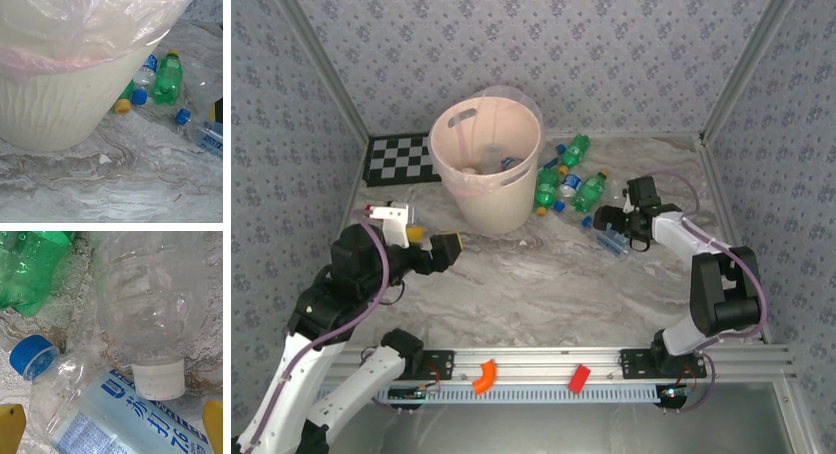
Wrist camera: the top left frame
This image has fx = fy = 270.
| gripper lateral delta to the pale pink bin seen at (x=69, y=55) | Left: 4.6 centimetres |
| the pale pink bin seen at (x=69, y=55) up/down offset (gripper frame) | Up: 1.9 centimetres |
